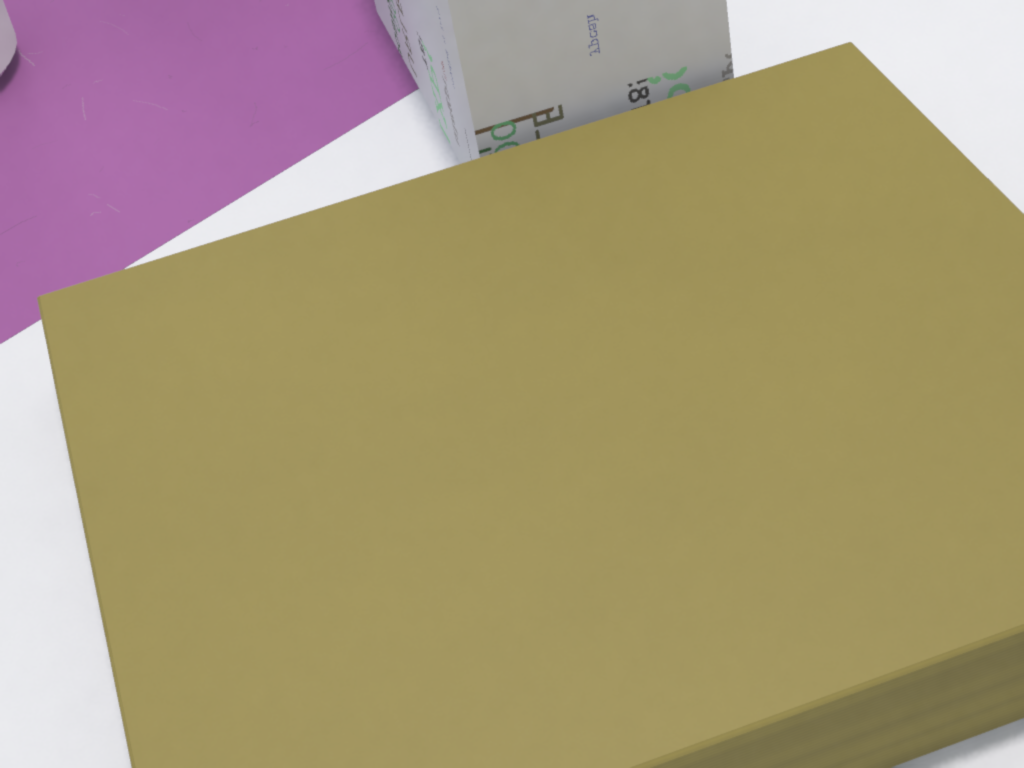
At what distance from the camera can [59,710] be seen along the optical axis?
0.368m

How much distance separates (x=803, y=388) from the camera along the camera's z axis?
1.206ft

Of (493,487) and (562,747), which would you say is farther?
(493,487)

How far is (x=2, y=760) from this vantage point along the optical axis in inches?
14.18

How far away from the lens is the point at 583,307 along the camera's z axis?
398 millimetres

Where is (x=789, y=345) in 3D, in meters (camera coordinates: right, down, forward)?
(0.056, -0.008, 0.378)

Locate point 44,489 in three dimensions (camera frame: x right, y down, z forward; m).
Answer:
(-0.105, 0.024, 0.420)

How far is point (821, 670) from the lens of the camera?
12.33 inches

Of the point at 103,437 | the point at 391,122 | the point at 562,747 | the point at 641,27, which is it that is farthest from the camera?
the point at 391,122

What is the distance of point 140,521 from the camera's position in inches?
14.53

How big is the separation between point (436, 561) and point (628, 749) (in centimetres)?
5.9

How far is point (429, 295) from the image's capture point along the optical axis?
16.16 inches

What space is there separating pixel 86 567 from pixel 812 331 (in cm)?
16.0

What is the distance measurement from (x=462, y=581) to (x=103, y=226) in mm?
200

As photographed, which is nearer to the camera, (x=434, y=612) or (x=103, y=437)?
(x=434, y=612)

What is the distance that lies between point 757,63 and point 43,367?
20.5 cm

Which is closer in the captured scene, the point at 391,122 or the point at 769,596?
the point at 769,596

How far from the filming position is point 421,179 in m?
0.446

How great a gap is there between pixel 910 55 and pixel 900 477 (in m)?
0.190

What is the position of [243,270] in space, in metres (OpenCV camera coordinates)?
(-0.061, -0.026, 0.429)

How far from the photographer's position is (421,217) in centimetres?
43.4

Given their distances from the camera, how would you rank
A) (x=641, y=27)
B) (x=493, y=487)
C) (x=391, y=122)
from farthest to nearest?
(x=391, y=122)
(x=641, y=27)
(x=493, y=487)

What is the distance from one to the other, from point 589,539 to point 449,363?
63 millimetres
